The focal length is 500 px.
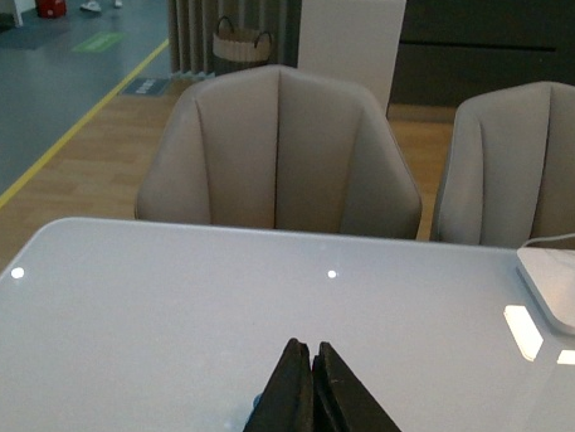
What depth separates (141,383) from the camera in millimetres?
505

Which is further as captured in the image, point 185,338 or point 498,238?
point 498,238

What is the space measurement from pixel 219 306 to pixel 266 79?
0.402 metres

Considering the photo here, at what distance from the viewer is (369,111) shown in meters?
0.830

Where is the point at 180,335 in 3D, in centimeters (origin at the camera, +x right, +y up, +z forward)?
(-12.5, -13.9, 57.1)

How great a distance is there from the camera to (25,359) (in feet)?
1.718

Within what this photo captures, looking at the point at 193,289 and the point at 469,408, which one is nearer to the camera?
the point at 469,408

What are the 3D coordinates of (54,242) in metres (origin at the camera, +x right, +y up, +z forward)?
(-0.345, -0.039, 0.725)

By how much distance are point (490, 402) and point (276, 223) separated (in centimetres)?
48.7

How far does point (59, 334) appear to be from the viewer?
0.561 metres

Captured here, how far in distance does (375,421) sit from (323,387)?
0.036 feet

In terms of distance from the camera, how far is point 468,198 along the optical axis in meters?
0.832

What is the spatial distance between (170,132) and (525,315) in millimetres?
594

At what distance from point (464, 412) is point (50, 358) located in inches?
17.39

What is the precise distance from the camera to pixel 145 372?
0.519m

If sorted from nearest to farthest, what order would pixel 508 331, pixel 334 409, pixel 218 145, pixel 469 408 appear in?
1. pixel 334 409
2. pixel 469 408
3. pixel 508 331
4. pixel 218 145

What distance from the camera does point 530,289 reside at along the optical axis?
0.678 m

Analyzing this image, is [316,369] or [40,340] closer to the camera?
[316,369]

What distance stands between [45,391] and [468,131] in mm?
719

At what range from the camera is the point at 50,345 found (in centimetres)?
54.5

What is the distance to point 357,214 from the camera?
0.857m

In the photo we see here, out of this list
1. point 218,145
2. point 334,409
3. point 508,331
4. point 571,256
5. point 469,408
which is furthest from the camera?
point 218,145

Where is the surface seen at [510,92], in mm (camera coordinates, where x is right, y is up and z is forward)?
(368, 203, 862)
